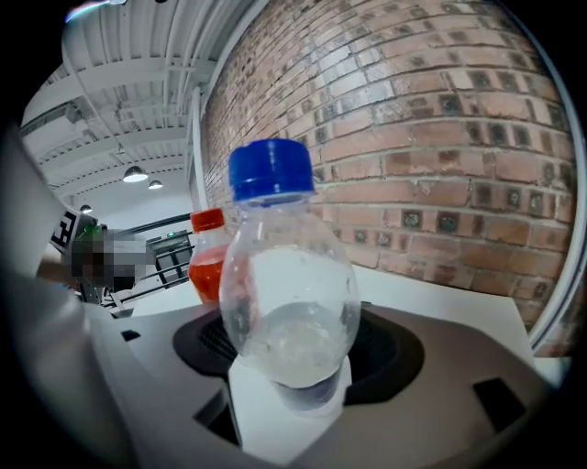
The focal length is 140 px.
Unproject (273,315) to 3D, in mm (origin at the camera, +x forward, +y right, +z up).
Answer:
(64, -10, -43)

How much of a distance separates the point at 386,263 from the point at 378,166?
24.7cm

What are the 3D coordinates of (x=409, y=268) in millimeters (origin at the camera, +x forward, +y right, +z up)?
(279, 286, -92)

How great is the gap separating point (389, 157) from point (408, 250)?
22.3 cm

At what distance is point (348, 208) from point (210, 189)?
6.230 feet

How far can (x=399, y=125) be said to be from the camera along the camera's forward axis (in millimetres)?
213

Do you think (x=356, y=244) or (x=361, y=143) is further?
(x=356, y=244)

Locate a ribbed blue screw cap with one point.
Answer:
[270,169]

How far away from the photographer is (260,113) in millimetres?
533

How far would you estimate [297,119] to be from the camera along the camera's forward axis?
1.326ft

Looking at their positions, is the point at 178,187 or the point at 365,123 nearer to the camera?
the point at 365,123

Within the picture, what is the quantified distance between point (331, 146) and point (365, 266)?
36.0 cm

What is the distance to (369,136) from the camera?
0.270m

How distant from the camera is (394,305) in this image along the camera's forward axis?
22.4 centimetres

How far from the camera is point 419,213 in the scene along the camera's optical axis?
0.788 feet

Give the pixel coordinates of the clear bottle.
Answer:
[285,293]

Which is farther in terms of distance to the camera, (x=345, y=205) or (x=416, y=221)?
(x=345, y=205)

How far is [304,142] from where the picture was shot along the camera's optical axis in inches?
16.27

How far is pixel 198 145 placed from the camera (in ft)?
4.067
